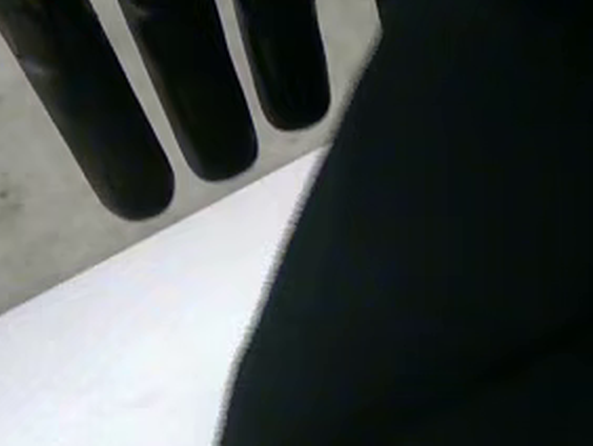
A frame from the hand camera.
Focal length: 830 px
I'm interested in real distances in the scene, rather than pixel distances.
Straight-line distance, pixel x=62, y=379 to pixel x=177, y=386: 8.9 centimeters.
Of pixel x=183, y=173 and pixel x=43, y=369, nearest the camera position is pixel x=43, y=369.
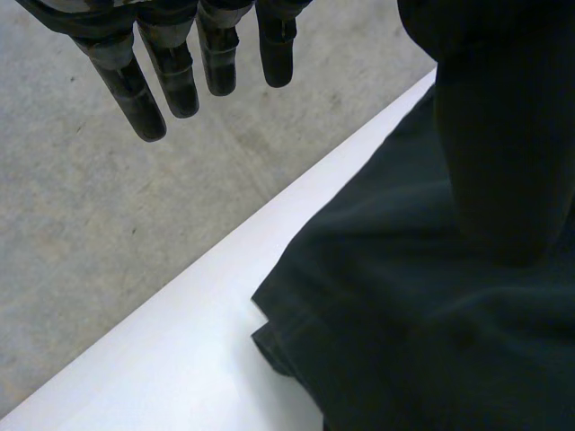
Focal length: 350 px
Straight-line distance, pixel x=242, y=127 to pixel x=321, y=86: 17.2 centimeters.
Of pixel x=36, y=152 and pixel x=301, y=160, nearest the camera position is pixel x=36, y=152.
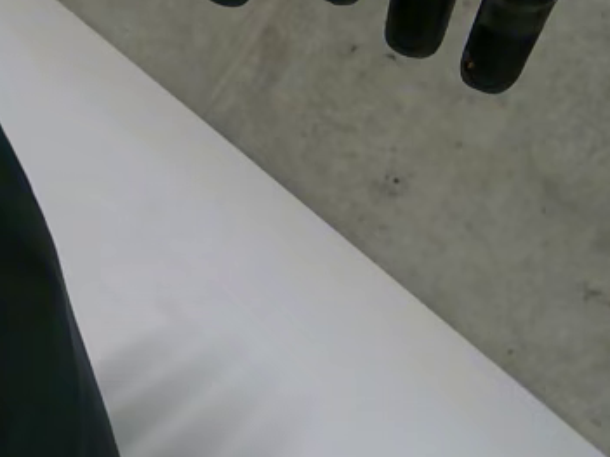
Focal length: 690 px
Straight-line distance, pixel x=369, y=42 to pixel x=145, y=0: 26.0 centimeters.
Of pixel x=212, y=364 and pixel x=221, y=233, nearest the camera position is pixel x=212, y=364.
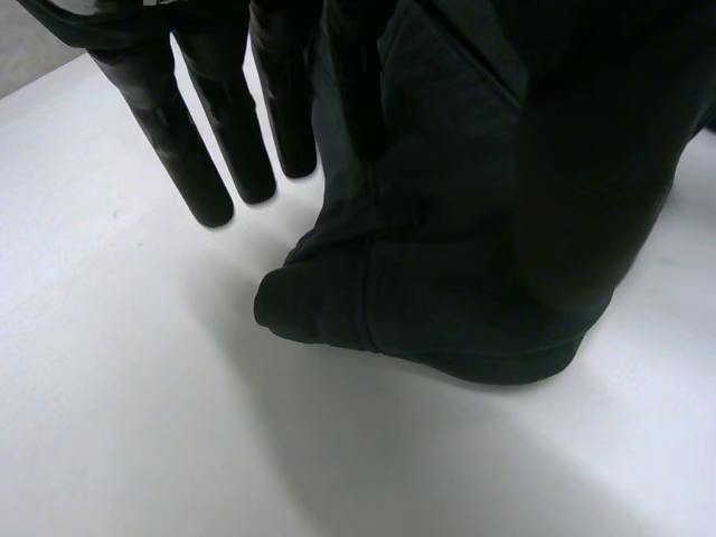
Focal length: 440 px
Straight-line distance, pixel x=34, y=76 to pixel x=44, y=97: 12.5 centimeters.
